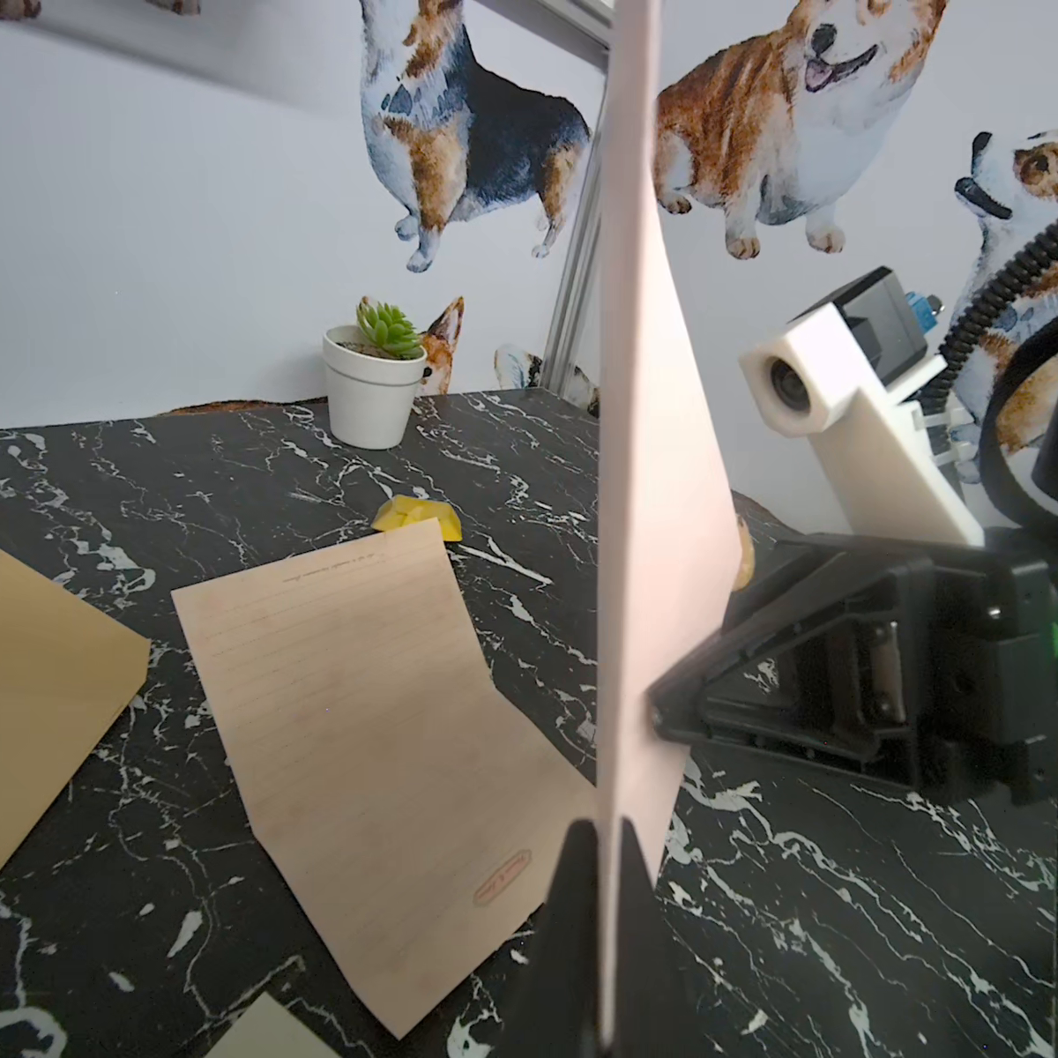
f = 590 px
Operator: In the real world, how long is the lined tan sheet? Tell me briefly.
Robot: around 7.5 in
Operator: Camera-to-lined tan sheet range? Tell me briefly.
Robot: About 11.6 in from the camera.
